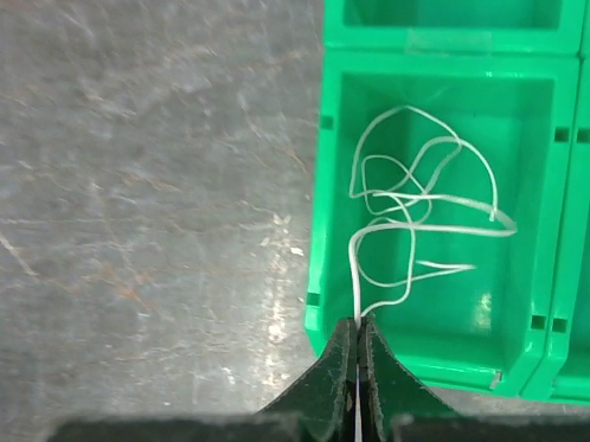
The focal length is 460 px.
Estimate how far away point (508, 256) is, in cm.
28.8
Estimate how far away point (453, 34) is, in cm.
21.4
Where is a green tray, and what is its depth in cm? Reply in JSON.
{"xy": [520, 13], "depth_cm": 28.0}
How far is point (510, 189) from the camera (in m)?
0.288
